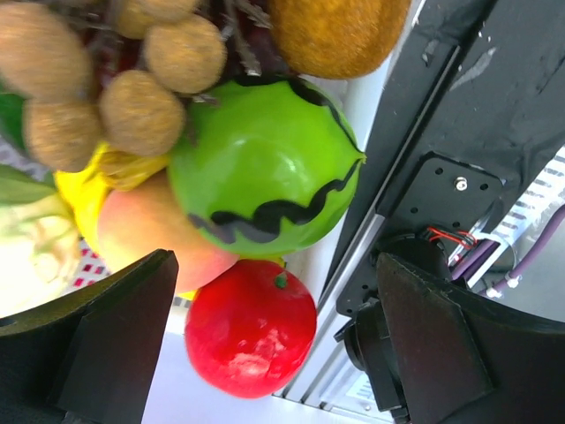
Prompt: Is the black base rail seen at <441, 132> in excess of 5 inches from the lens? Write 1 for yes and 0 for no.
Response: 1

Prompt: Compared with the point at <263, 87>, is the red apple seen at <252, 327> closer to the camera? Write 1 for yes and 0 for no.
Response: 0

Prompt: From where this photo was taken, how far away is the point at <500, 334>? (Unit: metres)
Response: Around 0.066 metres.

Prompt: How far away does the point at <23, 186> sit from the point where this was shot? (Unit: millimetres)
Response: Close to 196 millimetres.

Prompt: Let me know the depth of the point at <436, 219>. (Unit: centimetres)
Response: Estimated at 30.8 centimetres.

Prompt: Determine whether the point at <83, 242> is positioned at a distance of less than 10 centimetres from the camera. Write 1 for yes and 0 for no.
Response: 0

